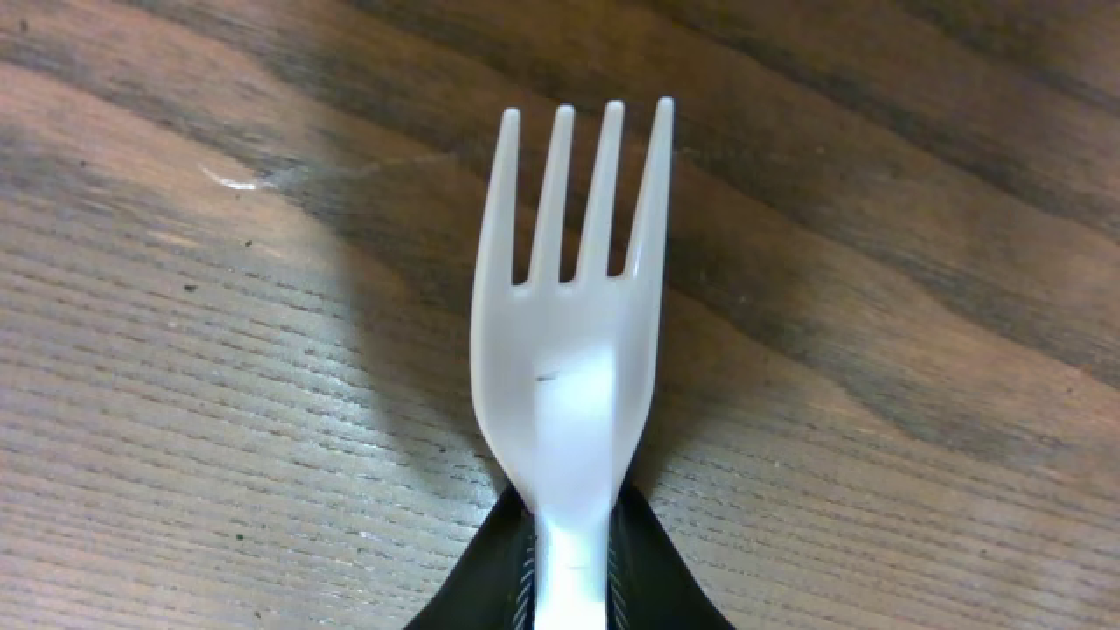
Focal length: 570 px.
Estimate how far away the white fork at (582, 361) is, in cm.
8.1
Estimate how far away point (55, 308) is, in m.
0.080
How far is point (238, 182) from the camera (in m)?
0.072
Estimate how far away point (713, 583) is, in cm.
10.5
